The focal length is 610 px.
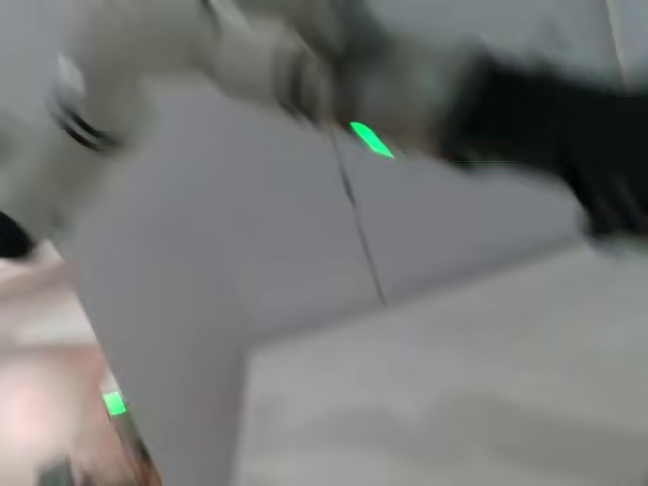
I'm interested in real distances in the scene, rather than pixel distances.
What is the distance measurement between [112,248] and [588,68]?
0.706 m

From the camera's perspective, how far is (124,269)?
85.6 centimetres

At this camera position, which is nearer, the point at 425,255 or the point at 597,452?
the point at 597,452

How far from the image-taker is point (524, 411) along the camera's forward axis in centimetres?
54.5

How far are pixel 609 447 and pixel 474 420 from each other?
116 millimetres

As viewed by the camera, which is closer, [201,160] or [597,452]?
[597,452]

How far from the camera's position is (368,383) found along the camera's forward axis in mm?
691

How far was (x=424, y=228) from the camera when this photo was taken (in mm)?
890

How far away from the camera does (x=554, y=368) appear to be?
600mm

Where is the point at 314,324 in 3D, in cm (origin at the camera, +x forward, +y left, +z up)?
(90.5, 2.4, -11.8)

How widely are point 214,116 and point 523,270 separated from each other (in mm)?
493

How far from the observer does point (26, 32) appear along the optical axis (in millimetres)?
792

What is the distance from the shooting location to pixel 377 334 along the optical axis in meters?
0.820

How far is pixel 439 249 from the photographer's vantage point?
2.947 feet

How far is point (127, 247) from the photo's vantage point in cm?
85.4

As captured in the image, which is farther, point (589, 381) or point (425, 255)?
point (425, 255)

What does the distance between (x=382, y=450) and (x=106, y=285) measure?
48.4 cm

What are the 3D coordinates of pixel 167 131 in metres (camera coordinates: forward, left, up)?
(0.829, 0.220, 0.153)

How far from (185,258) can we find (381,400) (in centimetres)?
37.1

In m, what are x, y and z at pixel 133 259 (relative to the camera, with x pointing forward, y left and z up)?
(0.857, 0.275, -0.021)

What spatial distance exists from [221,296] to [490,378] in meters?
0.412
